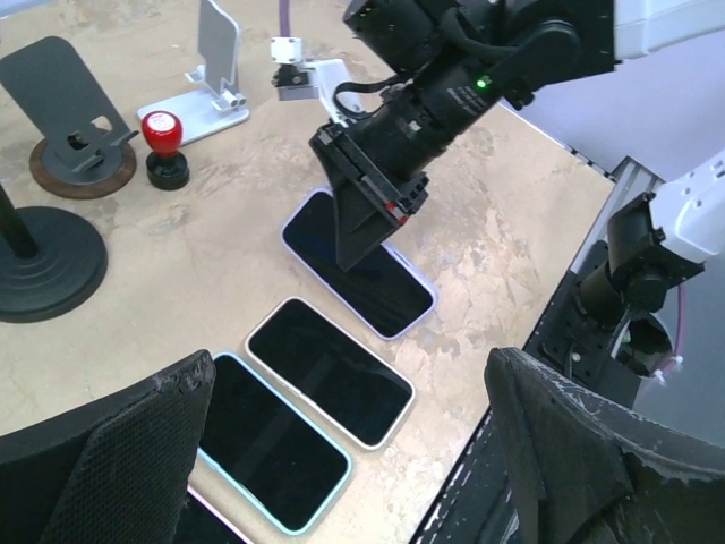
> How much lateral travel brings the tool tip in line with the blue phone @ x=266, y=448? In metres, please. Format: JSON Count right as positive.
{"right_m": -0.09}
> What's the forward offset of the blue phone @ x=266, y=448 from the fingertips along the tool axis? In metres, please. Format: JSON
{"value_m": 0.08}
